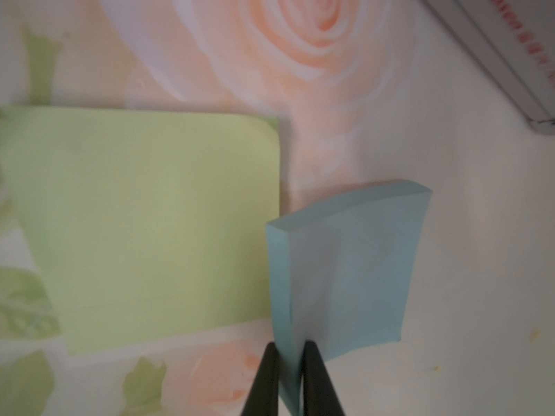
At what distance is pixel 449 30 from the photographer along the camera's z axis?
0.10 m

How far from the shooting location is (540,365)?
0.20 meters

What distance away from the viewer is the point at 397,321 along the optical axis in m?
0.14

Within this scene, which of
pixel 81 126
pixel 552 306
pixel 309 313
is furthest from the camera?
pixel 552 306

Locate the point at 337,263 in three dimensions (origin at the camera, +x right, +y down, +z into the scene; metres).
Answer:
(0.027, 0.024, 0.103)

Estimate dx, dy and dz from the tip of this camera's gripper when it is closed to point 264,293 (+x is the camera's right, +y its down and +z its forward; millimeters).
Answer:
(-12, -16, 18)

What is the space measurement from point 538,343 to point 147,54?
0.34m

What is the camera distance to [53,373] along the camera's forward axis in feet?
0.32

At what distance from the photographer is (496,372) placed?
0.19 m

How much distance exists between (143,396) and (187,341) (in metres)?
0.03

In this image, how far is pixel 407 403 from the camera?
164mm

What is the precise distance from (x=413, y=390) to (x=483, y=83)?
0.626 feet

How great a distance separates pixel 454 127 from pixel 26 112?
0.556 ft

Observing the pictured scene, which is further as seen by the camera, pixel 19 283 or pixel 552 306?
pixel 552 306

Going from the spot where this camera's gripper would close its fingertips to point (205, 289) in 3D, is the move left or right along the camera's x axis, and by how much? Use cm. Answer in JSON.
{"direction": "left", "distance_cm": 3.8}

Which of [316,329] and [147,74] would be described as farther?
[316,329]

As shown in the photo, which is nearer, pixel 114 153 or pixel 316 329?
pixel 114 153

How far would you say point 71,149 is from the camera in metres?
0.08

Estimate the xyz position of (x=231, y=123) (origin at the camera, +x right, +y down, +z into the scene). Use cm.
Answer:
(-1.7, -2.9, 8.9)

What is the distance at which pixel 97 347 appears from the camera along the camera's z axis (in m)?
0.10

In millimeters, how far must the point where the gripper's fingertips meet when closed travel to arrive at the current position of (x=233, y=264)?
41

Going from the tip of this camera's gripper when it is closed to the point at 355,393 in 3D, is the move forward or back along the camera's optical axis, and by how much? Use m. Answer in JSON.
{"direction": "forward", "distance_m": 0.053}

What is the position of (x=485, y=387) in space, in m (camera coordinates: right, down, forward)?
(0.183, 0.148, 0.188)

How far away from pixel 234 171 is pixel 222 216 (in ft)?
0.06

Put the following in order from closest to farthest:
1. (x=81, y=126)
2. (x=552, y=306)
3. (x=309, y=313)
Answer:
1. (x=81, y=126)
2. (x=309, y=313)
3. (x=552, y=306)

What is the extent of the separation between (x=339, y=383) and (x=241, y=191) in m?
0.13

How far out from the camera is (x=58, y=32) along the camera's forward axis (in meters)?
0.07
